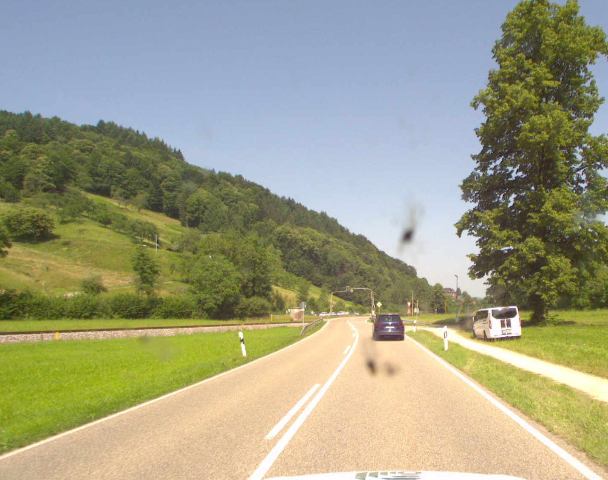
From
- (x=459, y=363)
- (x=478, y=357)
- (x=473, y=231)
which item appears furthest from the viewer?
(x=473, y=231)

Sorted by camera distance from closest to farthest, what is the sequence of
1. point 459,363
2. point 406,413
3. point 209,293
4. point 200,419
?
point 406,413 → point 200,419 → point 459,363 → point 209,293

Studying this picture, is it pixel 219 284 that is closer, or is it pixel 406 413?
pixel 406 413

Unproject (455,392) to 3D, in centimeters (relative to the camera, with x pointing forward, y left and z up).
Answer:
(743, -300, -293)

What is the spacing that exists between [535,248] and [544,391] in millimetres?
26101

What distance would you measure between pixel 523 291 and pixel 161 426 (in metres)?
31.9

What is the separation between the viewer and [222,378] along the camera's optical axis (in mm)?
11124

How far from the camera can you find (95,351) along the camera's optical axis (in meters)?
23.9

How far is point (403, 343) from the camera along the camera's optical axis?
21623 mm

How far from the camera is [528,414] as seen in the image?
17.7 ft

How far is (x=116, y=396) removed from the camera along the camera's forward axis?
968cm

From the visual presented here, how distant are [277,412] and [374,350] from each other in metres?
12.0

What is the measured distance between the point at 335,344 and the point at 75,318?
5701 cm

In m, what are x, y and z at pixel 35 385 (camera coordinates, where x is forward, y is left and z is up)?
(13.52, 7.84, -4.39)

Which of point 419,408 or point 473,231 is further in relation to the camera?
point 473,231

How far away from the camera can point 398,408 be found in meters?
6.32

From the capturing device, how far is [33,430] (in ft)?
20.9

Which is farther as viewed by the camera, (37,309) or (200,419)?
(37,309)

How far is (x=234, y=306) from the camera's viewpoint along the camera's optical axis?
81.9 metres

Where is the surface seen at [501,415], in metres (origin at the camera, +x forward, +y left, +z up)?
(5.54, -3.00, -2.60)

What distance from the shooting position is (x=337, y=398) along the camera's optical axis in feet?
24.1

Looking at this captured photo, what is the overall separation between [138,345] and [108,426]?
73.2ft

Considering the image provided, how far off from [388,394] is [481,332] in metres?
17.5
